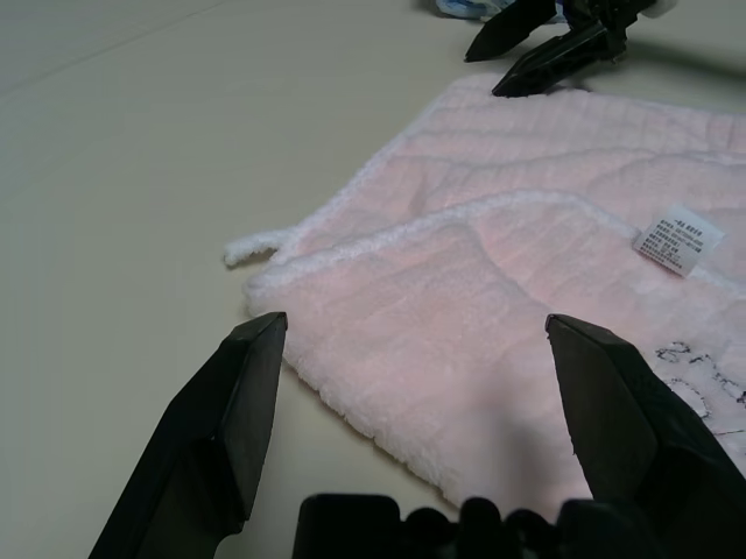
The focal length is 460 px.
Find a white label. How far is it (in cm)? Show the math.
Location: (678, 238)
Edges: (653, 219), (701, 259)
Size in pixels = sqrt((701 - 653)^2 + (259 - 219)^2) = 62 px
Actual size ≈ 2.8 cm
Distance = focal length * actual size / size in pixels = 460 * 2.8 / 62 = 20.8 cm
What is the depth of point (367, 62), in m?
0.378
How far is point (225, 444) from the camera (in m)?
0.077
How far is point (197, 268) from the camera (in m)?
0.226
